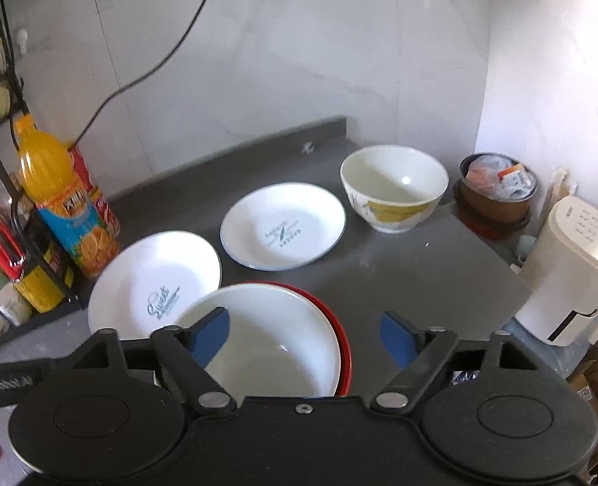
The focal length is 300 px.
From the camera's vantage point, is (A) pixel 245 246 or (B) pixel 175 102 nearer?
(A) pixel 245 246

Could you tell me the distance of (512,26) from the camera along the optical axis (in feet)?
1.682

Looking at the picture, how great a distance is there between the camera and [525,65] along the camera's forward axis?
0.549 m

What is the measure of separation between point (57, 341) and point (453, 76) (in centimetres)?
105.9

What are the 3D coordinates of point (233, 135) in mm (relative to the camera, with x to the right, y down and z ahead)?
(-126, -206, 545)

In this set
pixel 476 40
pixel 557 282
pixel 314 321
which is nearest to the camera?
pixel 314 321

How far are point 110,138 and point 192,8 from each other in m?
0.267

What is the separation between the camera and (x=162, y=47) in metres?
0.381

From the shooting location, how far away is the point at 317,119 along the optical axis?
599 millimetres

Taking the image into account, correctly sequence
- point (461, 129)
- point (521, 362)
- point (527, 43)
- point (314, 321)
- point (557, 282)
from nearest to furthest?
point (521, 362) → point (314, 321) → point (557, 282) → point (527, 43) → point (461, 129)

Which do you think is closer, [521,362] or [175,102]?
[521,362]

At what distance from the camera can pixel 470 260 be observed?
35.9 cm

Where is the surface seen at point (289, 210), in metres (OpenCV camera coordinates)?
(-0.014, -0.050, 0.460)

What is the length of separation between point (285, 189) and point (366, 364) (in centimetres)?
29.0

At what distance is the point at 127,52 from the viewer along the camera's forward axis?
0.358 metres

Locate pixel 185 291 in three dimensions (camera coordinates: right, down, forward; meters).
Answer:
(-0.150, 0.065, 0.375)

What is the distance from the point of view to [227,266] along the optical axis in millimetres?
408

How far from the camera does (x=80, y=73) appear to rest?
33.8cm

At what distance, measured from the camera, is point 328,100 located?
578mm

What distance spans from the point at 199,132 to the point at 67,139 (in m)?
0.257

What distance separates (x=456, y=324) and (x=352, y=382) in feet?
0.447

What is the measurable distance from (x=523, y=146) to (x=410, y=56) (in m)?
0.457

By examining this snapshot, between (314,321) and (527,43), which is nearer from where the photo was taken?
(314,321)
